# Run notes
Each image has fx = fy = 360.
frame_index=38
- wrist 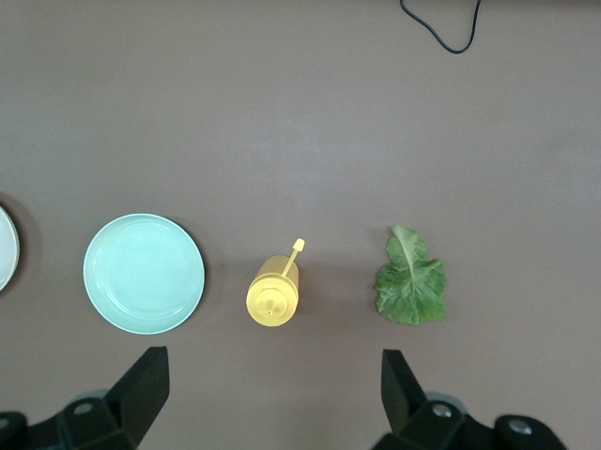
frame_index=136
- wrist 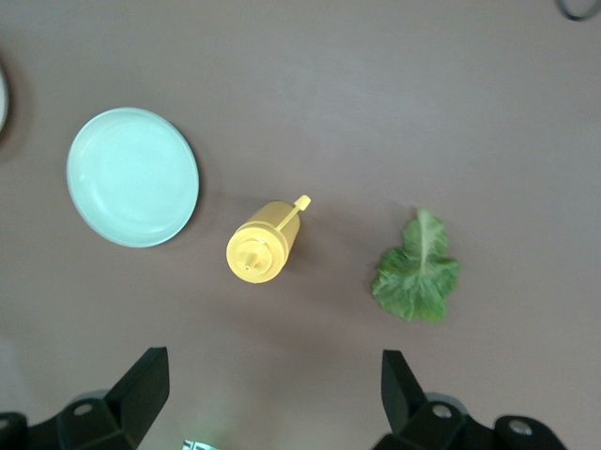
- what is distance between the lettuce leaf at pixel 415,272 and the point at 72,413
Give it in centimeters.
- 45.8 cm
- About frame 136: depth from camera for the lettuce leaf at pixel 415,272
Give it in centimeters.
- 50.3 cm
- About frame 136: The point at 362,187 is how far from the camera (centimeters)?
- 50.9 cm
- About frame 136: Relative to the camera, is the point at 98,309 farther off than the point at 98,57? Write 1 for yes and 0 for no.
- 1
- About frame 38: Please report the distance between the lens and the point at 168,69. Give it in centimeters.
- 58.0 cm
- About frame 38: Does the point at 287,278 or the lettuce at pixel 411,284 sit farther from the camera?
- the lettuce at pixel 411,284
